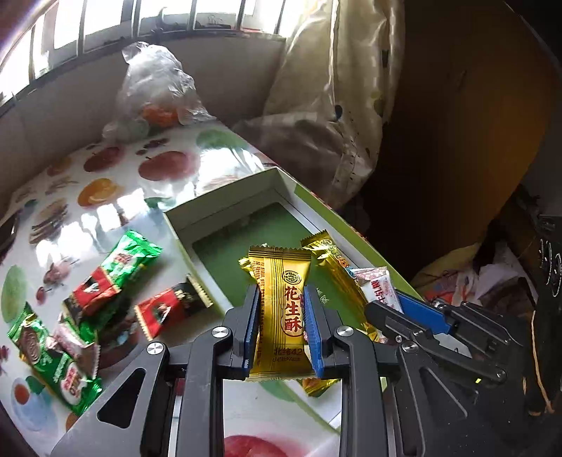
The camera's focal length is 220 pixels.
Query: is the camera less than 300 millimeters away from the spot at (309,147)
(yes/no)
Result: no
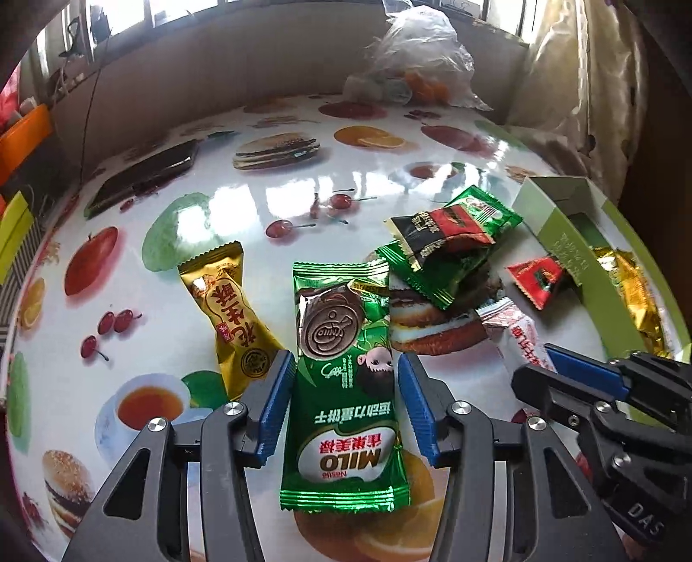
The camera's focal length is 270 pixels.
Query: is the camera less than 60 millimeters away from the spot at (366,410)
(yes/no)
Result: no
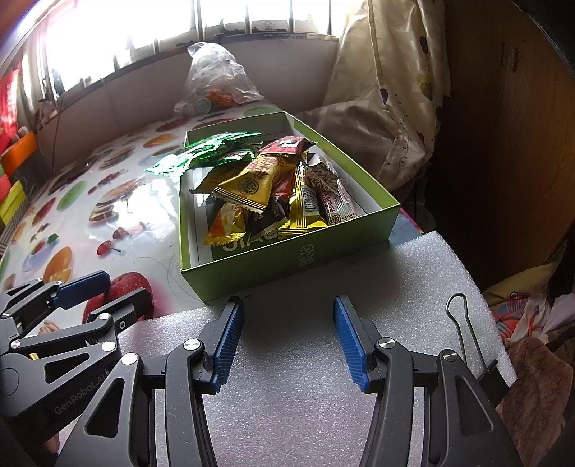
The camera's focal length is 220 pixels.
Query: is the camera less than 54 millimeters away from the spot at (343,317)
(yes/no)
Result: no
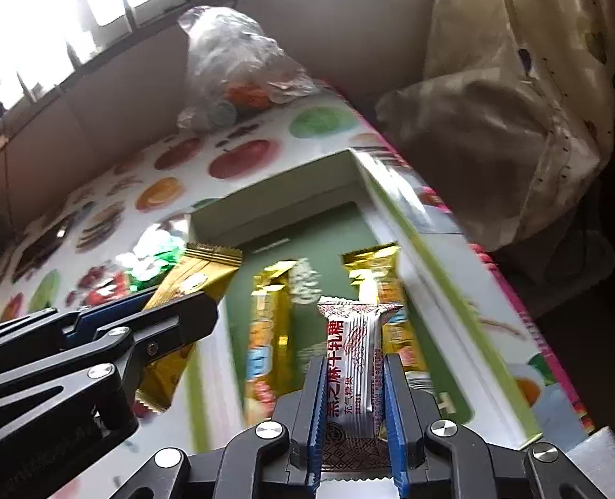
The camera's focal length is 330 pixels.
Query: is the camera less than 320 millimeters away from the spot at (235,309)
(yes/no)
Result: yes
